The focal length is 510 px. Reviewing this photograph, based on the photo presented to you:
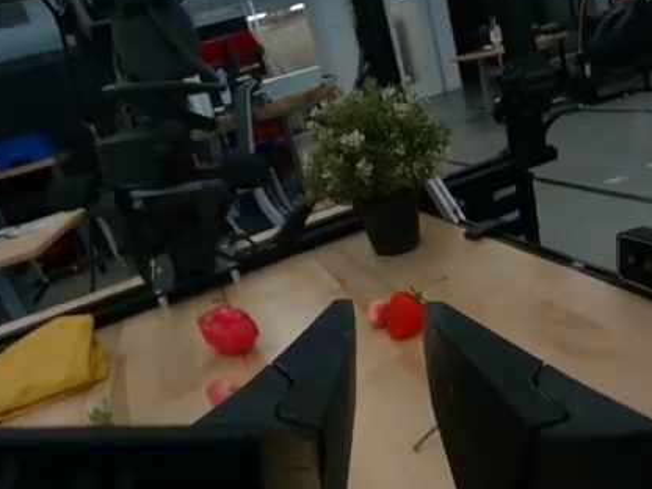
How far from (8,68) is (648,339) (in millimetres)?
4941

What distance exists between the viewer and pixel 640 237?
413 millimetres

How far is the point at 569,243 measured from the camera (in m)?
2.58

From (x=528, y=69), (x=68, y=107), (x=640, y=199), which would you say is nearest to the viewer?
(x=528, y=69)

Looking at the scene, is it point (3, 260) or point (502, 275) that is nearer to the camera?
point (502, 275)

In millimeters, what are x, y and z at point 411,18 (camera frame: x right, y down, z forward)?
(849, -2246, 4967)

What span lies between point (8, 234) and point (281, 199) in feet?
4.18

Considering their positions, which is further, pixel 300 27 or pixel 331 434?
pixel 300 27

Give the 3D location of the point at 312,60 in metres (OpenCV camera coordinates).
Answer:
(-0.122, -1.734, 4.761)

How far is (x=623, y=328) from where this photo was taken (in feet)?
1.31

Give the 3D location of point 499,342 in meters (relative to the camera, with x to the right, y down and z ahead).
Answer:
(0.028, 0.016, 0.082)

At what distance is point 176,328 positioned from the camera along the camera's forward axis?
0.65 metres

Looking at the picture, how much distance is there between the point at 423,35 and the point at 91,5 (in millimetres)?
5118

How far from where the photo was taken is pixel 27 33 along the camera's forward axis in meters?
4.26

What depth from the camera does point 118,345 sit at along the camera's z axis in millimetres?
652

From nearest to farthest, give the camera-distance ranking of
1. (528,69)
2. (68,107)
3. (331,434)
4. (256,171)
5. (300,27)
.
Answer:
(331,434) < (256,171) < (528,69) < (68,107) < (300,27)

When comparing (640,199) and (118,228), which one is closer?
(118,228)

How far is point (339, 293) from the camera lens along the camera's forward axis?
614 mm

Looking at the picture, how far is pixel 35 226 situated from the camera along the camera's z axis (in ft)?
7.83

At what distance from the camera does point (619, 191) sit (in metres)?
3.00

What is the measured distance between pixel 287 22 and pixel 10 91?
7.915 ft

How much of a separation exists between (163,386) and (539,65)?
723 millimetres

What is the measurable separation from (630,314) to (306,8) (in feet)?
16.31
